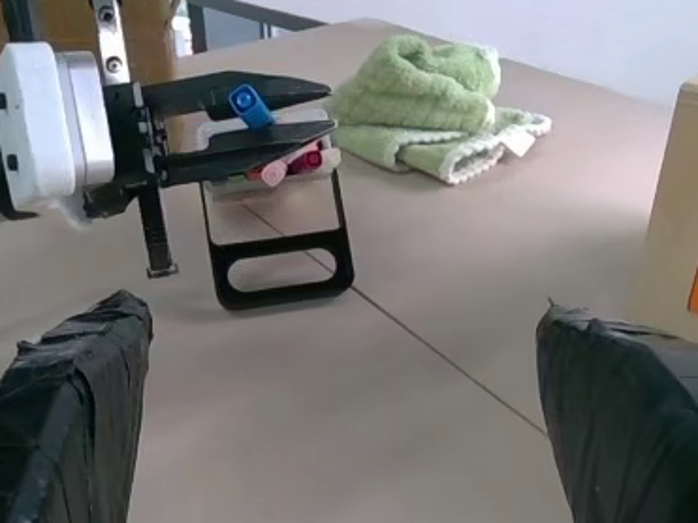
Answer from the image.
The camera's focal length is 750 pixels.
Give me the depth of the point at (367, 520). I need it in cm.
roughly 28.9cm
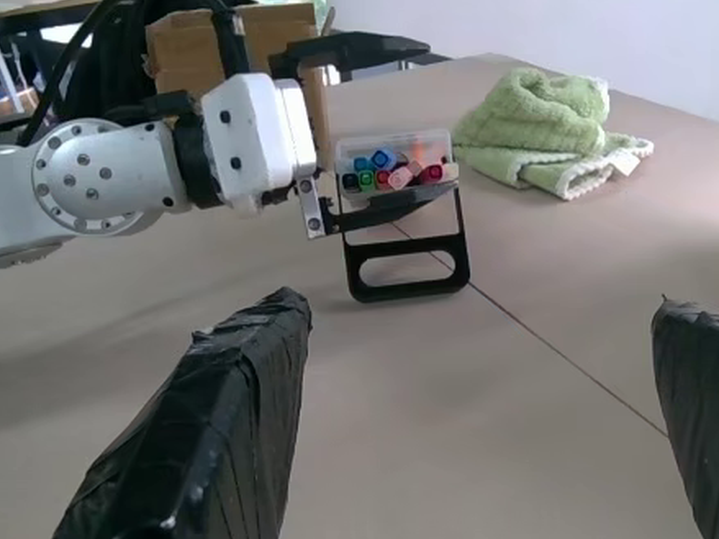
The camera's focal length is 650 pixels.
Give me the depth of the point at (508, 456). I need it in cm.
roughly 29.5cm
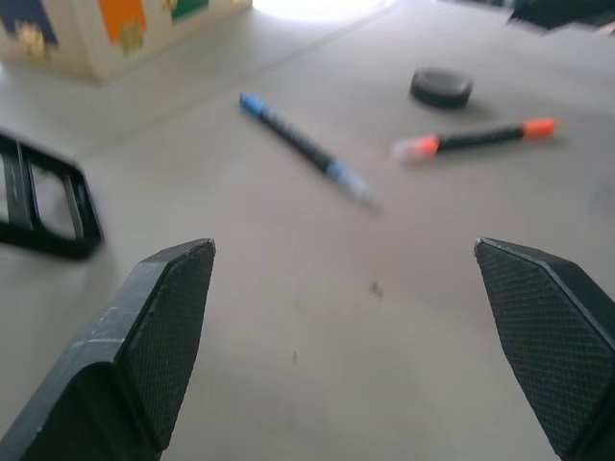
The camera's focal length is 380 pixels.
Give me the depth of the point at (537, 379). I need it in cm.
roughly 7.4cm
